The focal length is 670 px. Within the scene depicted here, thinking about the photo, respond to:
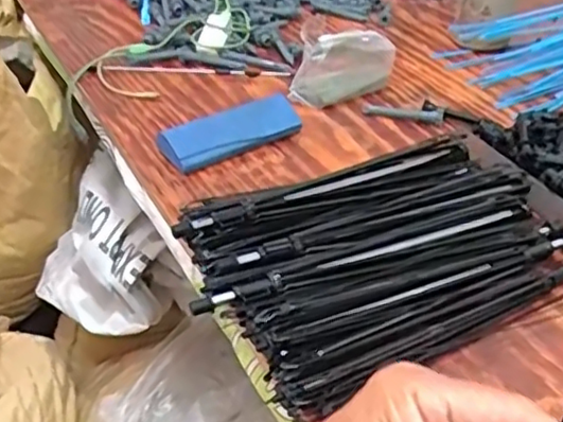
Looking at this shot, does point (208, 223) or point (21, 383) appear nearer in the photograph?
point (208, 223)

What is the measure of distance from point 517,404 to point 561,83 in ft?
2.38

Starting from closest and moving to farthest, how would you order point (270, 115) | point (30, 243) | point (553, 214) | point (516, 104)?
point (553, 214)
point (270, 115)
point (516, 104)
point (30, 243)

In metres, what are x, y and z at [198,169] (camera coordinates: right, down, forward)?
(-0.089, -0.045, 0.716)

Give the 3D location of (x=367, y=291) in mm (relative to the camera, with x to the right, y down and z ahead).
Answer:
(69, 65, 545)

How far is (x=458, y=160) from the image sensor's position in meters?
0.69

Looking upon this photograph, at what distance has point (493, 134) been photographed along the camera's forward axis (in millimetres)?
752

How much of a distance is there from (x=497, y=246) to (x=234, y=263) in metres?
0.23

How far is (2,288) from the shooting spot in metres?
1.23

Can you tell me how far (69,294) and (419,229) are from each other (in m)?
0.66

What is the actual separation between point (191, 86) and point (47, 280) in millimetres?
454

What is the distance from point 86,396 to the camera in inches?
45.59

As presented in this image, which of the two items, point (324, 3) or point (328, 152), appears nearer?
point (328, 152)

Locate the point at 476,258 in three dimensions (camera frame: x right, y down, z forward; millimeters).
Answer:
(168, 41, 586)

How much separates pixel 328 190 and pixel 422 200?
0.290 ft

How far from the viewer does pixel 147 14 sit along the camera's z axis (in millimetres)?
1029

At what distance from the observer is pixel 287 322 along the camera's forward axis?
1.684 feet

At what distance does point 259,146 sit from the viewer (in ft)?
2.48

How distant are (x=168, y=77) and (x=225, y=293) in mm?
451

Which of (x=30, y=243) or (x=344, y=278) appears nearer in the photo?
(x=344, y=278)

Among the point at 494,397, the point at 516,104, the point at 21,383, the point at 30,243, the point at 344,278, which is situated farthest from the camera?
the point at 30,243

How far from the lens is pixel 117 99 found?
834mm

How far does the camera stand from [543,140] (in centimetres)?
73.2
